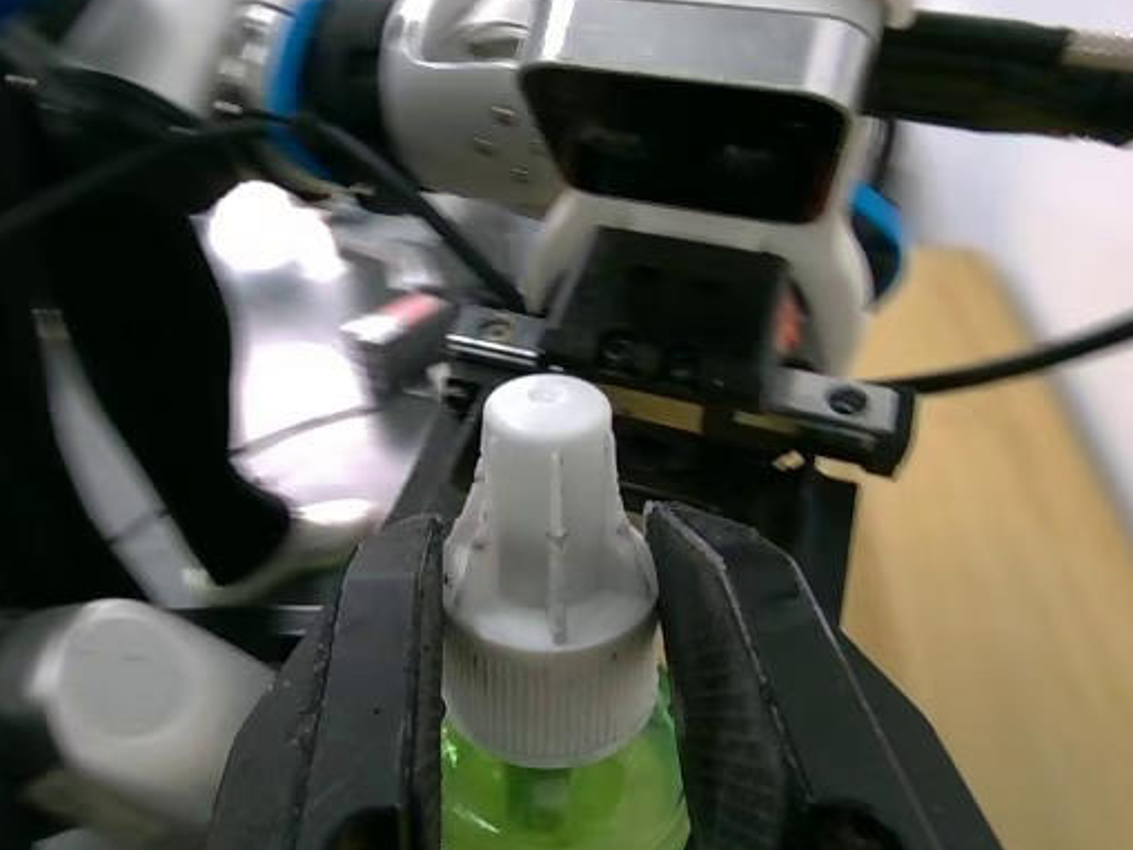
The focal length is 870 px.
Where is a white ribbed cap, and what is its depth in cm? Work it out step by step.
Location: (550, 581)
Endpoints: (550, 377), (550, 766)
Apparent size = 766 - 377 = 389 px
Actual size ≈ 4.3 cm
Depth = focal length * actual size / apparent size = 870 * 4.3 / 389 = 9.6 cm
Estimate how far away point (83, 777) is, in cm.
34.1
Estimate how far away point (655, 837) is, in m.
0.109
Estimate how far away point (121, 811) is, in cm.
35.8
